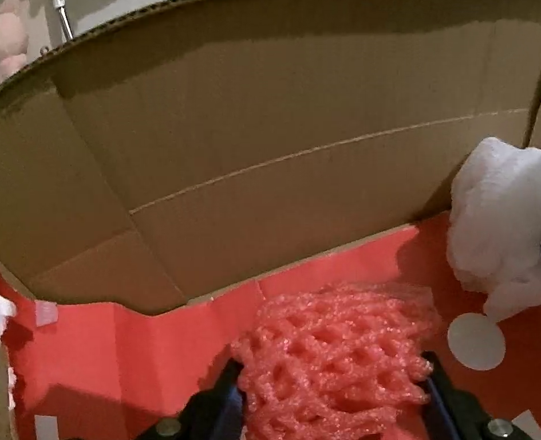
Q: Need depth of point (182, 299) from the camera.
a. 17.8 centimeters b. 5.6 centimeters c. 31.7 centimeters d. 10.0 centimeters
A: a. 17.8 centimeters
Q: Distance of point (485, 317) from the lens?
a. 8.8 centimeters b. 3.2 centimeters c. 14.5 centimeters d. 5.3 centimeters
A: c. 14.5 centimeters
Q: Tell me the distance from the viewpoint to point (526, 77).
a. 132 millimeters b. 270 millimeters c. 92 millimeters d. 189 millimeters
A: a. 132 millimeters
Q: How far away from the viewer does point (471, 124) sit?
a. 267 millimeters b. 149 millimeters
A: b. 149 millimeters
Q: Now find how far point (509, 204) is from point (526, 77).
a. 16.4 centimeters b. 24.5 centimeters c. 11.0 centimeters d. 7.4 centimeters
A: d. 7.4 centimeters
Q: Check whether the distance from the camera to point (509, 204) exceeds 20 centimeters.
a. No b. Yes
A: a. No
